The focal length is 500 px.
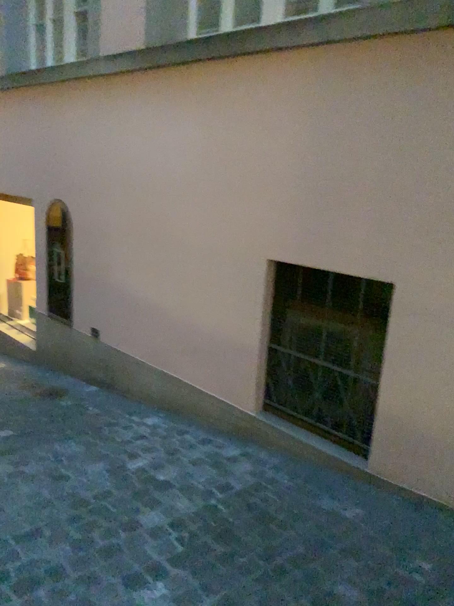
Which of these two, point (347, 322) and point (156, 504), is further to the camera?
point (347, 322)

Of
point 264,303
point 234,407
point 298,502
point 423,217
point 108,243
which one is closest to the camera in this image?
point 423,217

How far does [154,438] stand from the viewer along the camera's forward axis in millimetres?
3107

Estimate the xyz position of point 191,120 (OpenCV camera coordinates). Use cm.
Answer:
(-21, -108, 309)

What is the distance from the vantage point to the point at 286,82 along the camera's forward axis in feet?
8.48

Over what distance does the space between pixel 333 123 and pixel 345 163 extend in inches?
8.1

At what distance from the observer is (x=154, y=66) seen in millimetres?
3275

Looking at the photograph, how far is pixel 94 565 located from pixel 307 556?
2.73 feet

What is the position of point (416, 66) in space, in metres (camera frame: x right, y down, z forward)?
(0.80, -0.97, 2.12)

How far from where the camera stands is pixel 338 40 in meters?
2.32

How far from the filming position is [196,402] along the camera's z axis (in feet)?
11.1

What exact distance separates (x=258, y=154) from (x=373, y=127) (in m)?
0.69

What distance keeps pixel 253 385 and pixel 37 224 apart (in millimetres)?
2790

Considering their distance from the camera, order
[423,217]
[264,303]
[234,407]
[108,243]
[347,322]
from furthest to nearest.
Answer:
1. [108,243]
2. [234,407]
3. [264,303]
4. [347,322]
5. [423,217]

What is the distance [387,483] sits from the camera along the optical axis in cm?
245

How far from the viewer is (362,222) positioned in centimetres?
237

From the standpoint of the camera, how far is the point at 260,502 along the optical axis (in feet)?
7.76

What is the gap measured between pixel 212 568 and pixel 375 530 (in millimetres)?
717

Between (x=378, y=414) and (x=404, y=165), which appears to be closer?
(x=404, y=165)

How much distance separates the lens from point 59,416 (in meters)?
3.50

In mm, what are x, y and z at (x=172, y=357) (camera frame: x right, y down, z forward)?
(-374, 426, 3500)

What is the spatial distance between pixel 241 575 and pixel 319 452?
3.19ft

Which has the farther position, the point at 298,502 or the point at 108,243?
the point at 108,243
